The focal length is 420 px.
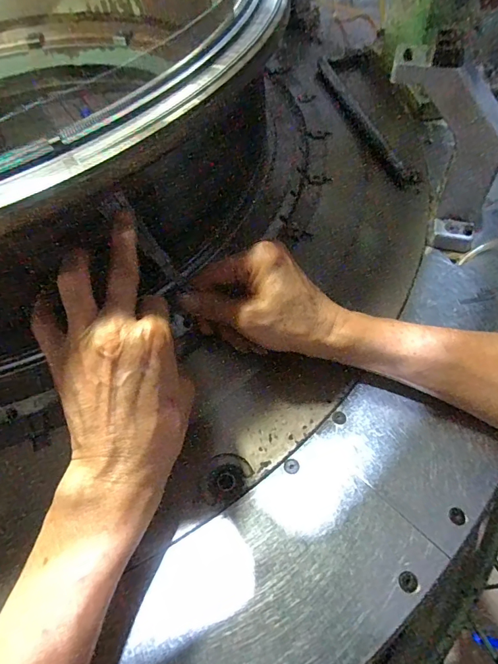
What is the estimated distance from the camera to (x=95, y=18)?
0.68m

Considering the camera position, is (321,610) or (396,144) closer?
(321,610)

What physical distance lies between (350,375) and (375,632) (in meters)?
0.17

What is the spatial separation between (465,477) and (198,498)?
0.19m

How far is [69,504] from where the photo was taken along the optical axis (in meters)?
0.23

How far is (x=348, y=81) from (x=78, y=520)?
2.057ft

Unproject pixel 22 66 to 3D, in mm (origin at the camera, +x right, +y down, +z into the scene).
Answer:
(-386, -452, 720)

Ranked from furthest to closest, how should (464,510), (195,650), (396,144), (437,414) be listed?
(396,144), (437,414), (464,510), (195,650)

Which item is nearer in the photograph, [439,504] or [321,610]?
[321,610]

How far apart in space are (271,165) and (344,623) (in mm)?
445

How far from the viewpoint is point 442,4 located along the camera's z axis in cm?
48.2

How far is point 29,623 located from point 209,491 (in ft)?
0.42

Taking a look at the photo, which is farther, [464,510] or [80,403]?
[464,510]

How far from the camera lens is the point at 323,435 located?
32.3 cm

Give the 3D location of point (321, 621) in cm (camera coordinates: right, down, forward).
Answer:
(4.4, 17.7, 25.9)

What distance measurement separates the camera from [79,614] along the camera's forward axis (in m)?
0.21

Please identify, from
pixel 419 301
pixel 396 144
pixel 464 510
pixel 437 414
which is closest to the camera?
pixel 464 510

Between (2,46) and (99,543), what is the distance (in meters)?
0.82

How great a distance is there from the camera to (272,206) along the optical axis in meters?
0.46

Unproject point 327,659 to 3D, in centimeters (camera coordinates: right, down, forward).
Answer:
(4.6, 19.1, 24.7)

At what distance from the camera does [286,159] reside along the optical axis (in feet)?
1.66

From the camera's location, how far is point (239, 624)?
0.26 meters

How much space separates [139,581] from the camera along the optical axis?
0.907 ft
